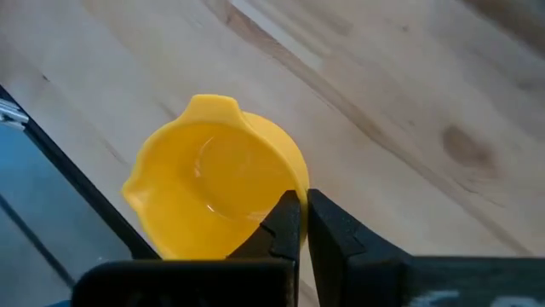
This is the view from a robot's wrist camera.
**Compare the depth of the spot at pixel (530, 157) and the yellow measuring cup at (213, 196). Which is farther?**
The spot at pixel (530, 157) is the farther one.

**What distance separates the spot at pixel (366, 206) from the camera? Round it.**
The camera is 0.20 metres from the spot at pixel (366, 206).

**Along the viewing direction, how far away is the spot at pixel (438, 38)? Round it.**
Estimated at 0.18 metres.

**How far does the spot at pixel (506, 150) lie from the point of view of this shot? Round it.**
About 0.17 metres.

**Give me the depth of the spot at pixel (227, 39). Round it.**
0.22 metres or so.

